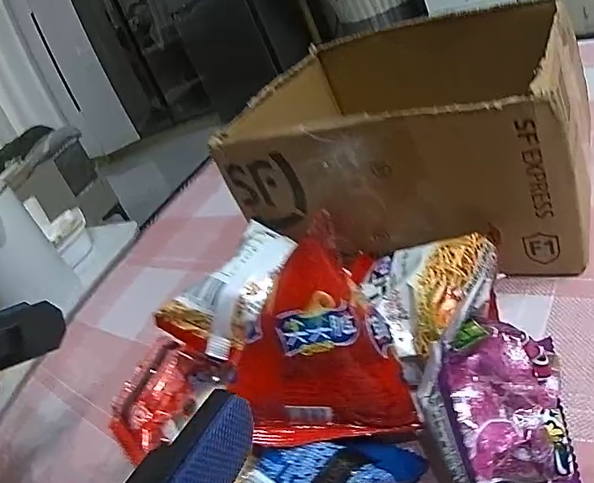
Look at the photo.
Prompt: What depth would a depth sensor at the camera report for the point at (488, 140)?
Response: ~21.3 cm

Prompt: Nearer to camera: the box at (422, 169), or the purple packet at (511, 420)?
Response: the purple packet

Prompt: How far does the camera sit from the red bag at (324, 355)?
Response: ~19.6 cm

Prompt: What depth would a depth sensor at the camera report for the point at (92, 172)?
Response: ~216.1 cm

